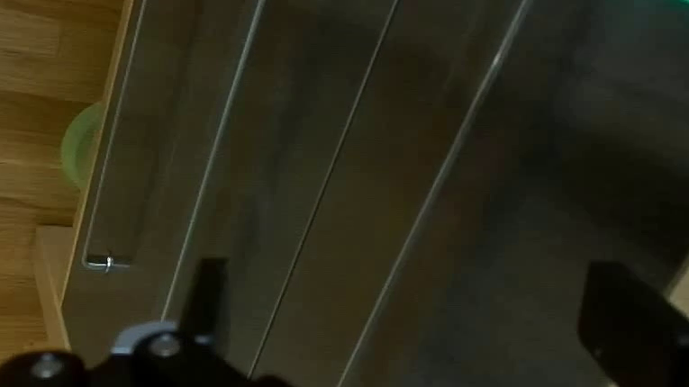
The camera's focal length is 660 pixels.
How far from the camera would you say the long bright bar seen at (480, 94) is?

Estimated at 28.3 cm.

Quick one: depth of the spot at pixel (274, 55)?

43.5 cm.

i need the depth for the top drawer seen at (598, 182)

Looks like 23.6 cm.

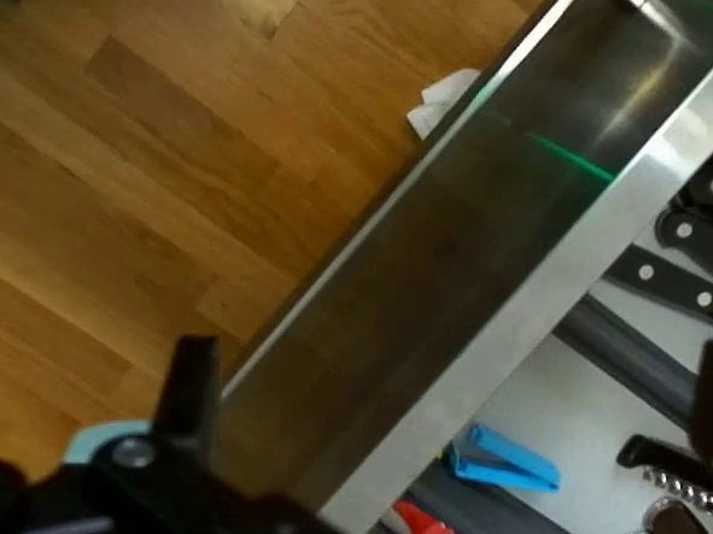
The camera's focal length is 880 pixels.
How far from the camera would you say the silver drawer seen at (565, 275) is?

Estimated at 29.0 cm.

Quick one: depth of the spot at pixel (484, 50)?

114.4 cm.

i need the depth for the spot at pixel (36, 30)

Looks like 104.2 cm.

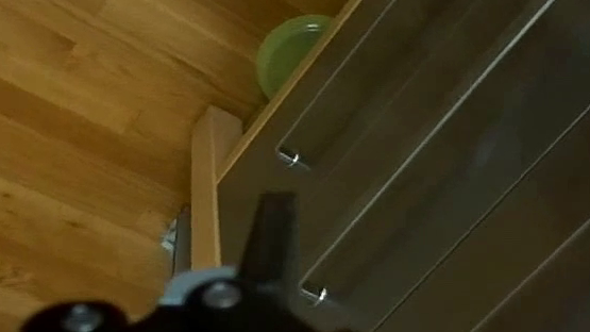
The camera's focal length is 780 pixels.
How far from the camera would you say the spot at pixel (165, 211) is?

Estimated at 141.2 cm.

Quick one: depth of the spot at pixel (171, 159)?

134.7 cm.

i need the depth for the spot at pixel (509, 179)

Looks like 58.3 cm.

